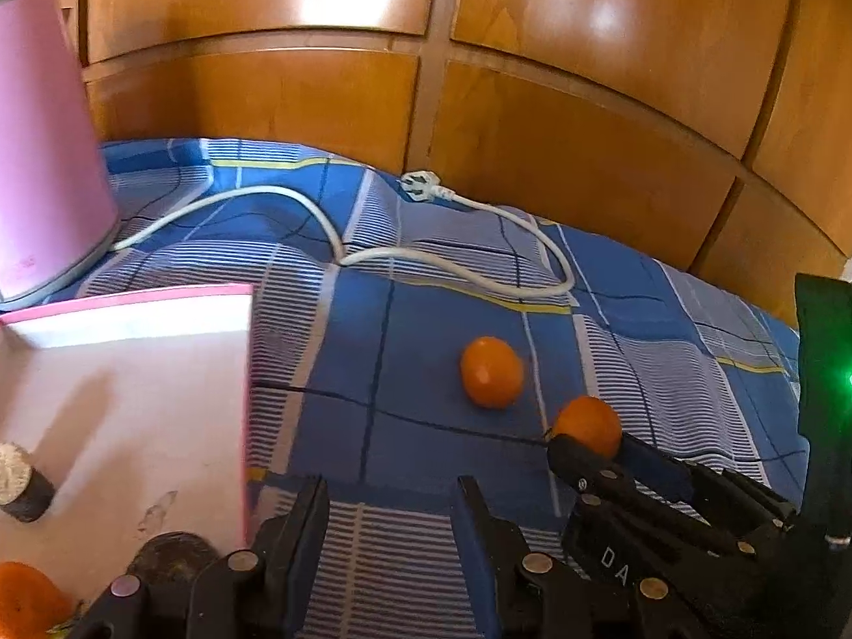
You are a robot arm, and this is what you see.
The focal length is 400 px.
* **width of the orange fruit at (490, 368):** 33 mm.
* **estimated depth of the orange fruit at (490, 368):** 196 mm.
